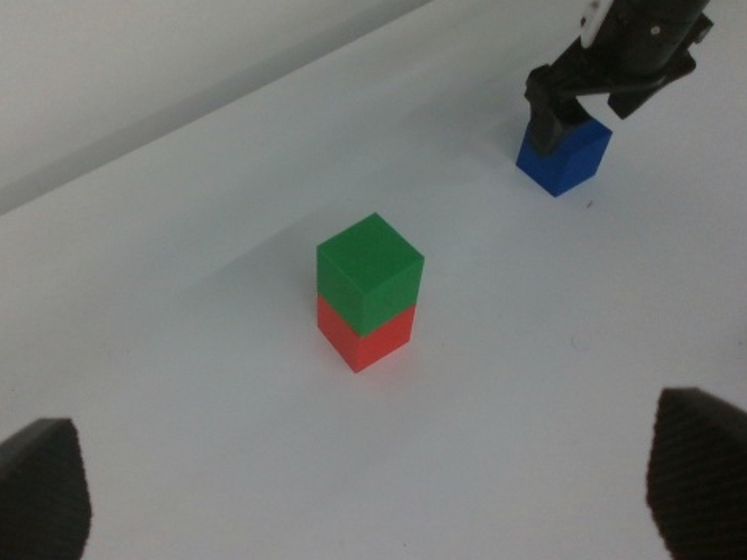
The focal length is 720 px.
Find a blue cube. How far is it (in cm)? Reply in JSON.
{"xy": [561, 169], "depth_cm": 59.4}
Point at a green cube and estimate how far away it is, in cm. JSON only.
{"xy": [369, 262], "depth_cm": 44.9}
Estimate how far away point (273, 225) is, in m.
0.594
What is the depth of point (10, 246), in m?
0.575
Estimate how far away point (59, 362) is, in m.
0.513
